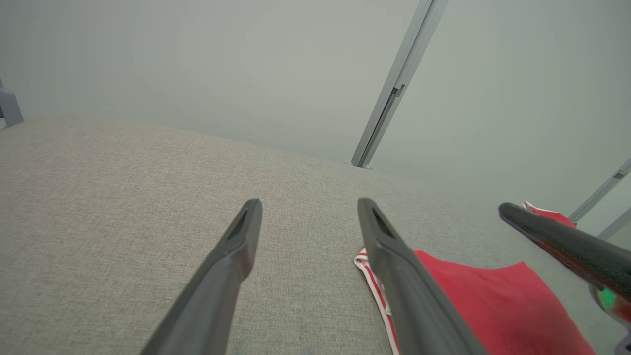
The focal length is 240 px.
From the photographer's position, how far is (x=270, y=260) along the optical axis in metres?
0.222

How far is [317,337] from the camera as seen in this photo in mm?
180

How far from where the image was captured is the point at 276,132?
719 millimetres

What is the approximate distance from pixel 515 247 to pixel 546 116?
0.666 metres

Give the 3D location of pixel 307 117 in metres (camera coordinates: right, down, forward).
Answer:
(-0.023, -0.203, 0.701)

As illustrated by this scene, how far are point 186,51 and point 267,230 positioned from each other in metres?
0.567

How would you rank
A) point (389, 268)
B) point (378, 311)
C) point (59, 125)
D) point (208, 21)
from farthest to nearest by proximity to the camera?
point (208, 21) → point (59, 125) → point (378, 311) → point (389, 268)

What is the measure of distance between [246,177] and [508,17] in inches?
30.52

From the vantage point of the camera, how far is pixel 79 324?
0.477 feet

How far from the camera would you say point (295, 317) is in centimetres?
18.8

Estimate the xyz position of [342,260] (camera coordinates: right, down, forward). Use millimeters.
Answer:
(27, 74, 245)

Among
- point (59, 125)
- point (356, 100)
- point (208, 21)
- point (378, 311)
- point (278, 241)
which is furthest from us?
point (356, 100)

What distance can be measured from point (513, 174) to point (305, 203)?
945 mm

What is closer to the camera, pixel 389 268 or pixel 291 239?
pixel 389 268

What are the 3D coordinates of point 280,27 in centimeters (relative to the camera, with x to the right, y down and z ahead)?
(-8.3, -38.2, 57.2)

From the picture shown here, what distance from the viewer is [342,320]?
0.196 m

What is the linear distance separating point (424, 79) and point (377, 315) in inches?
26.40

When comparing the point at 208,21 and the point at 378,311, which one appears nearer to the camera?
the point at 378,311

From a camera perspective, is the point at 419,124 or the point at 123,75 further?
the point at 419,124

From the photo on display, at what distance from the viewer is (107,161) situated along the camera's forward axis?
27.8 centimetres

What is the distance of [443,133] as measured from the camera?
0.768 metres

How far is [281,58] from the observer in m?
0.610

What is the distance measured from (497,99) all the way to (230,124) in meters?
0.799
